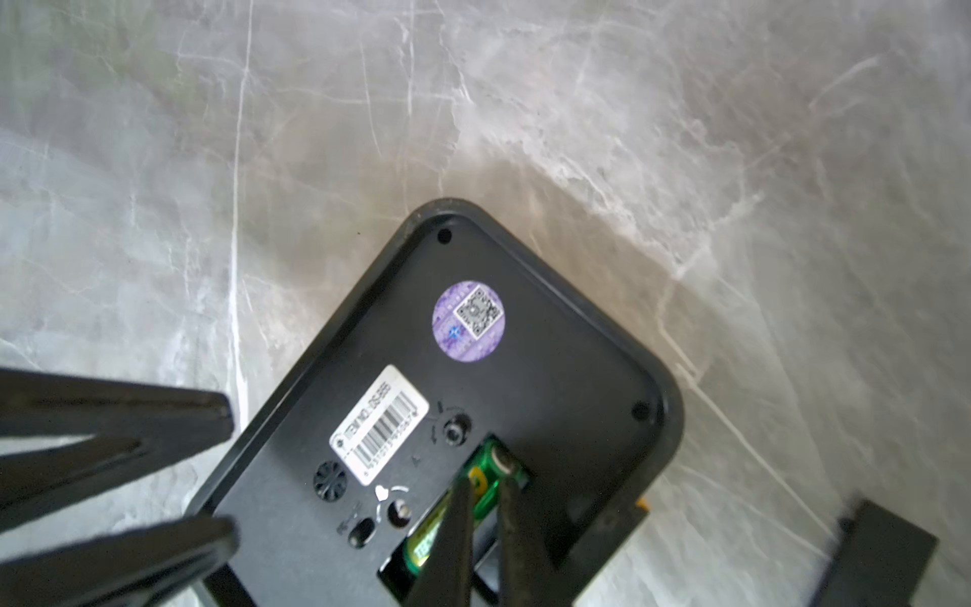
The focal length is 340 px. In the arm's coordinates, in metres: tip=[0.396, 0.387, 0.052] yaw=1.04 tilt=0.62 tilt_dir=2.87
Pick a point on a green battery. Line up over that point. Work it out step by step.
Green battery: pixel (496, 466)
Going straight down, the gripper lands at: (486, 493)
Gap right in the image: about 0.003 m
Gap up in the image: about 0.006 m
Image right, in the arm's axes = (cos(yaw), sin(yaw)) = (cos(1.04), sin(1.04)) = (0.506, 0.862)
Image up, in the arm's axes = (-sin(yaw), cos(yaw)) = (-0.862, 0.506)
Move = gap right * image right + gap up * image up = 0.003 * (0.506, 0.862) + 0.006 * (-0.862, 0.506) = (-0.004, 0.006) m
Target = tip + move = (0.396, 0.387) + (-0.004, 0.006) = (0.392, 0.393) m
Length of the move = sqrt((-0.004)^2 + 0.006^2) = 0.007 m
Already lined up (within 0.02 m)? 0.007 < 0.02, so yes
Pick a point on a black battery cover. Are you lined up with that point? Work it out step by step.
Black battery cover: pixel (873, 557)
Going straight down, the gripper lands at: (486, 493)
Gap right in the image: about 0.118 m
Gap up in the image: about -0.021 m
Image right, in the arm's axes = (cos(yaw), sin(yaw)) = (cos(1.04), sin(1.04)) = (0.506, 0.862)
Image up, in the arm's axes = (-sin(yaw), cos(yaw)) = (-0.862, 0.506)
Move = gap right * image right + gap up * image up = 0.118 * (0.506, 0.862) + (-0.021) * (-0.862, 0.506) = (0.078, 0.091) m
Target = tip + move = (0.396, 0.387) + (0.078, 0.091) = (0.474, 0.478) m
Length of the move = sqrt(0.078^2 + 0.091^2) = 0.120 m
Lined up (within 0.02 m)? 0.120 >= 0.02, so no
